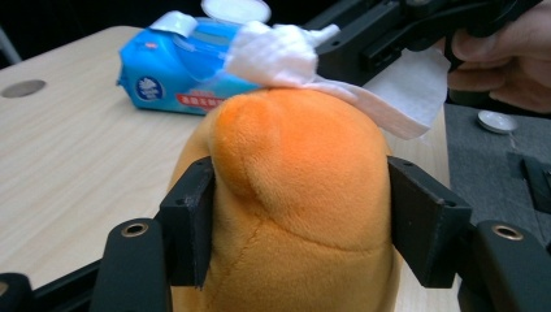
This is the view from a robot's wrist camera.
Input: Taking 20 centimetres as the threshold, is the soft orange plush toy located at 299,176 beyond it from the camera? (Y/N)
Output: N
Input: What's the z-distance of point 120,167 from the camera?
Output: 26.3 centimetres
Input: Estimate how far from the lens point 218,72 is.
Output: 28.6 centimetres
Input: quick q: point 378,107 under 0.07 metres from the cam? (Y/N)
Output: N
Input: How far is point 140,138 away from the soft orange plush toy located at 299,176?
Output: 26.4 centimetres
